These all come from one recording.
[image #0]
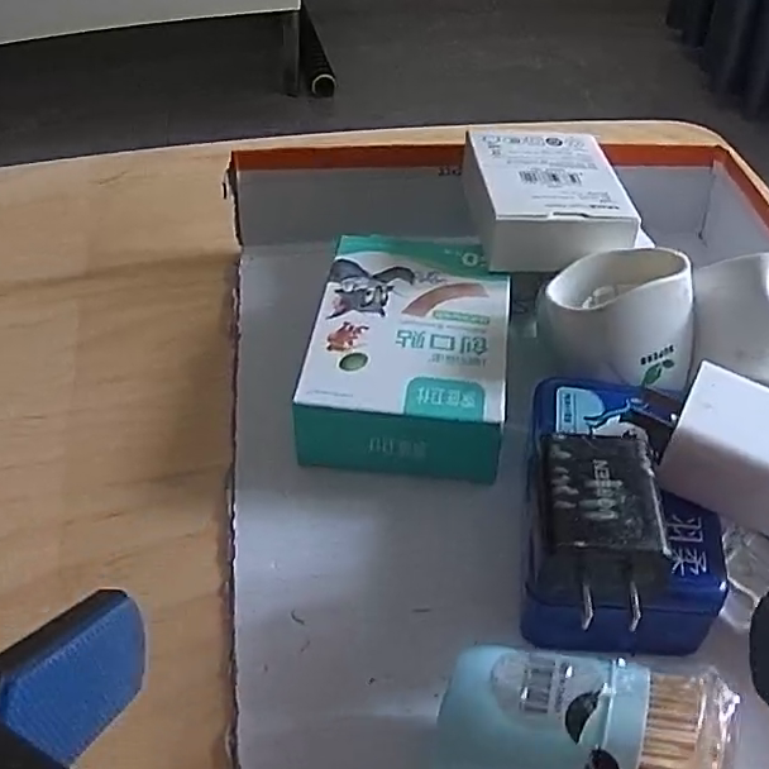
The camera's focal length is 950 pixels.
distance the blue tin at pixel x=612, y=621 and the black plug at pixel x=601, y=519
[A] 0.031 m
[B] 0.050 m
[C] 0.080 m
[A] 0.031 m
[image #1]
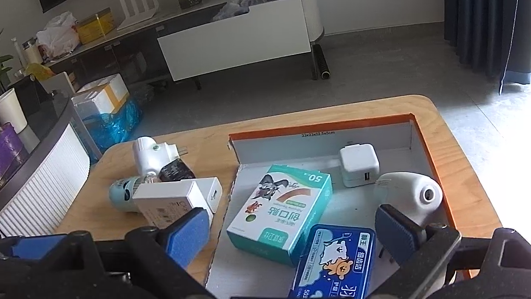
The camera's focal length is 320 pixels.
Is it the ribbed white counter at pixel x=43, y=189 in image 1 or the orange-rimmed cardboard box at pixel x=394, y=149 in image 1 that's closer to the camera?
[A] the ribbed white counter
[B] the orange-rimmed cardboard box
[B] the orange-rimmed cardboard box
